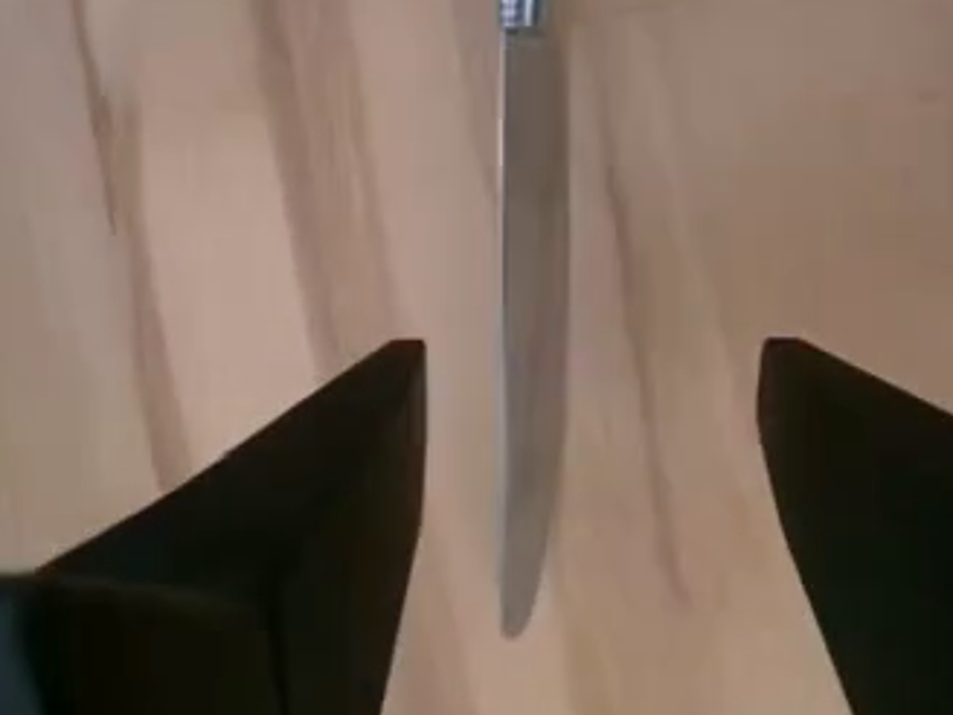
### Relative to my fingertips, how far to the side is the silver blade near <527, 286>? Answer in a sentence.
The left-right offset of the silver blade near <527, 286> with respect to the end effector is 0.6 cm left.

### Please estimate how far the silver blade near <527, 286> lies ahead of the gripper tips along its pointing axis. Answer in a sentence.
Moving straight along its axis, the tool tip reaches the level of the silver blade near <527, 286> after 8.0 cm.

